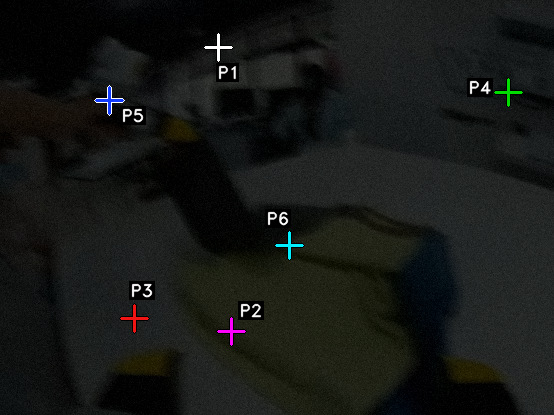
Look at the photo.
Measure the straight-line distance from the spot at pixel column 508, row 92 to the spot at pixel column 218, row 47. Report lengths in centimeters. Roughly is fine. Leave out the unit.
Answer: 494
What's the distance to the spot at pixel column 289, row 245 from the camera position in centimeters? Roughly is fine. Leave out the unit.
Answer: 37
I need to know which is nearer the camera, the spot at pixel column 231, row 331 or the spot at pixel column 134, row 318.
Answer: spot at pixel column 231, row 331
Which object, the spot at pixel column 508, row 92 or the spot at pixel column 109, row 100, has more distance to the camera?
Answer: spot at pixel column 508, row 92
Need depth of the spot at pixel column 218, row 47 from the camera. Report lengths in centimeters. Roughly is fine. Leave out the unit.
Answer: 468
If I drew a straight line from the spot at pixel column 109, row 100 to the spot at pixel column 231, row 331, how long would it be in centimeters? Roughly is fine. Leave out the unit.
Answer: 32
